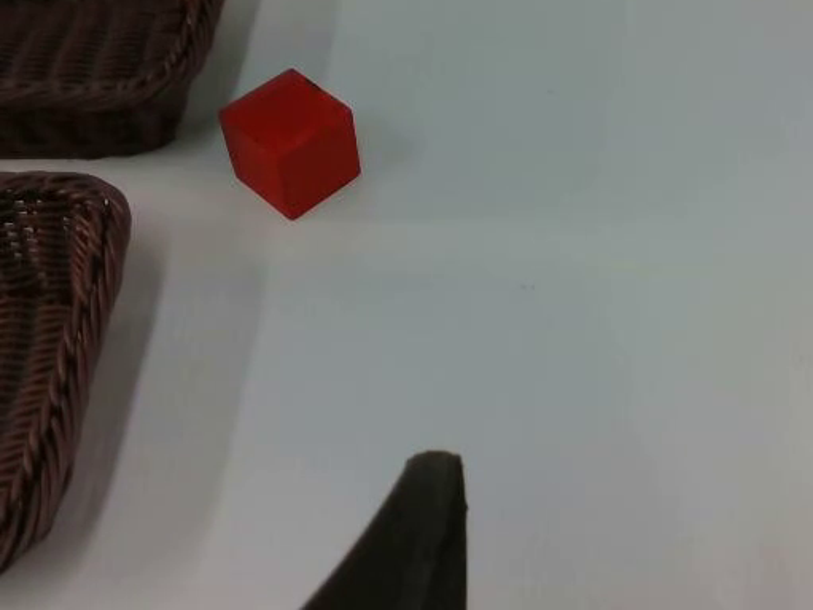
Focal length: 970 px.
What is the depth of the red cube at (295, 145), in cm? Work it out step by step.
True size ≈ 6.7 cm
Edges: (256, 88), (329, 194)
Size in pixels = √((329 - 256)² + (194 - 88)²) = 129 px
Depth = focal length · true size / size in pixels = 970 · 6.7 / 129 = 50.4 cm
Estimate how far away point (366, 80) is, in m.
0.589
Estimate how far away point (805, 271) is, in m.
0.494
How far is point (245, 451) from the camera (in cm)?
42.9
